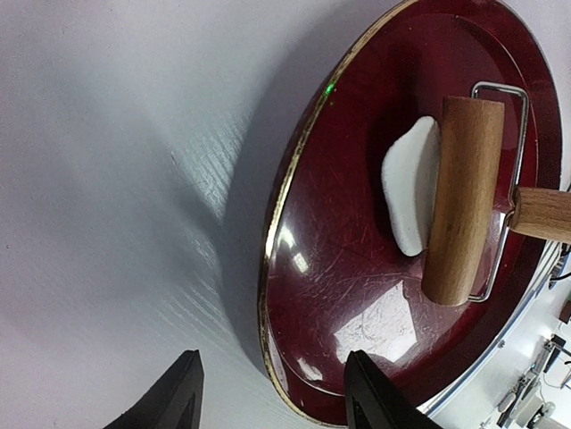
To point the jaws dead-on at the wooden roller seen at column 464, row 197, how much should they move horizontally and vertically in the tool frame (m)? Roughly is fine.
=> Right 0.08 m, up 0.04 m
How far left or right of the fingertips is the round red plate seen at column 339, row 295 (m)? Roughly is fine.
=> Right 0.03 m
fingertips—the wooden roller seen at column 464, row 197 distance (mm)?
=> Approx. 104 mm
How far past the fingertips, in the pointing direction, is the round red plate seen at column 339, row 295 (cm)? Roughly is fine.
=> Approx. 6 cm
